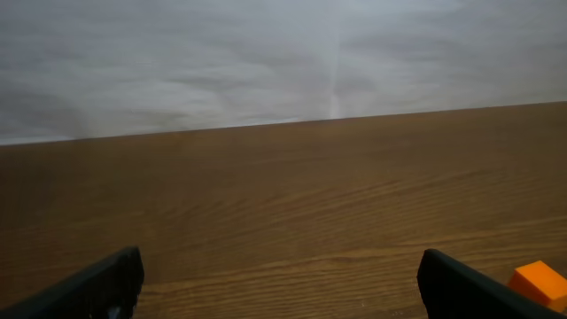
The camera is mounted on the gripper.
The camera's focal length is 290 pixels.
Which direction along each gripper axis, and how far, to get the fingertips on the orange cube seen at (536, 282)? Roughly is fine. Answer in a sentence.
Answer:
The TCP reaches the orange cube seen at (536, 282) after a tool-frame translation of 19 cm to the right, 10 cm down and 9 cm forward.
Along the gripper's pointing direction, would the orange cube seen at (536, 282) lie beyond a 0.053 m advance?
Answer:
yes
